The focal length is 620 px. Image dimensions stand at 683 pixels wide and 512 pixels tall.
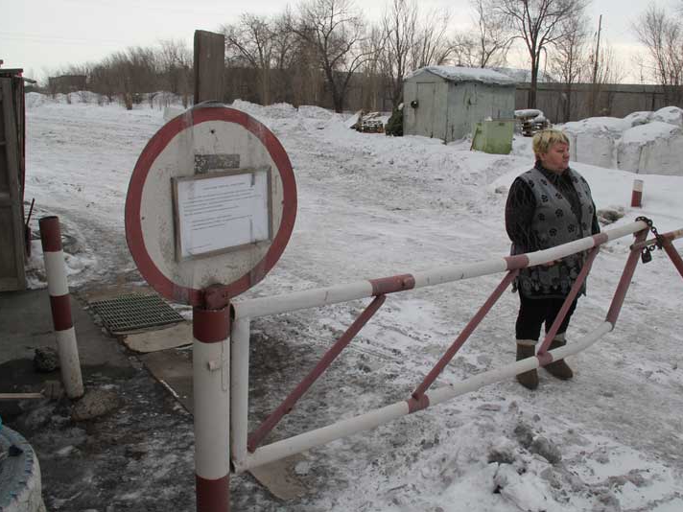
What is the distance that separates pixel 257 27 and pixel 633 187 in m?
34.8

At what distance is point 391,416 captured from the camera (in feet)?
8.61

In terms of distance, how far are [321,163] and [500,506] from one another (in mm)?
13106

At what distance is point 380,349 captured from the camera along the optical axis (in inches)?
175

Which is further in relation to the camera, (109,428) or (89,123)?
(89,123)

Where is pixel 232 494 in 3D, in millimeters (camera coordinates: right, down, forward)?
(-492, 1078, 2794)

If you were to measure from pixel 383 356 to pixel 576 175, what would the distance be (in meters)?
1.77

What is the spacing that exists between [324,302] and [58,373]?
2.61 metres

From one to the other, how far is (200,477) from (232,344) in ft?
1.45

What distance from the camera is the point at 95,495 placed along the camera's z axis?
9.16 ft

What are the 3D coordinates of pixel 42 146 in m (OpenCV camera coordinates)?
(-7.87, -2.89, 16.32)

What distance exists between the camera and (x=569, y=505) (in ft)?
8.61

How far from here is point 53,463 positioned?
303 centimetres

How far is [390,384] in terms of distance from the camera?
3884mm

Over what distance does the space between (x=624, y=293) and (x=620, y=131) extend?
13.4 metres

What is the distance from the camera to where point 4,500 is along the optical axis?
7.11ft

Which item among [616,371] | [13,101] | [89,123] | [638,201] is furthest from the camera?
[89,123]

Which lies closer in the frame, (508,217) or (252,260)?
(252,260)

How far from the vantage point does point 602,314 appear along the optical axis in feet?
17.7

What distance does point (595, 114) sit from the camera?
30.0 metres

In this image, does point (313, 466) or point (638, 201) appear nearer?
point (313, 466)

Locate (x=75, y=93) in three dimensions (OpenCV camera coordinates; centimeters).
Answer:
(-2216, -1353, 5155)

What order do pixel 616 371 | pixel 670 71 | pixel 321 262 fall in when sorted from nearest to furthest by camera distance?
pixel 616 371 → pixel 321 262 → pixel 670 71
